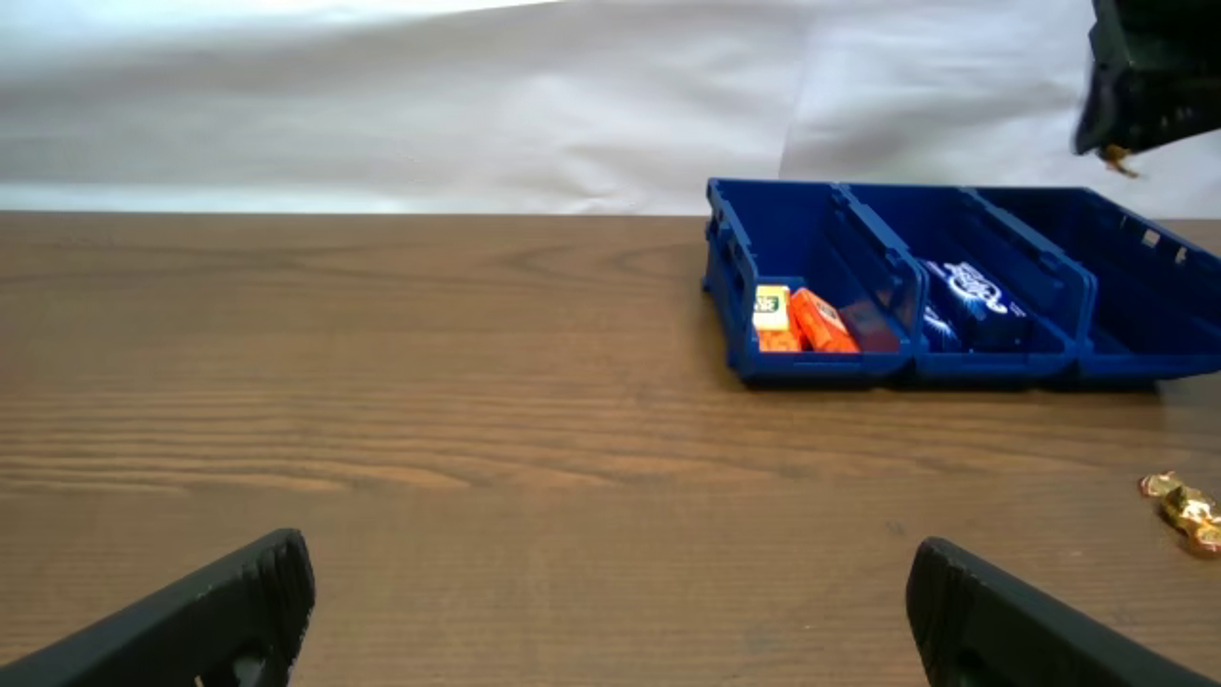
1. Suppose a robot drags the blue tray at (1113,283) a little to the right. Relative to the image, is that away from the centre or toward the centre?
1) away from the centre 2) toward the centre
1
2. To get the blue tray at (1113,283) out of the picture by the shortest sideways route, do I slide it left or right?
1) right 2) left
1
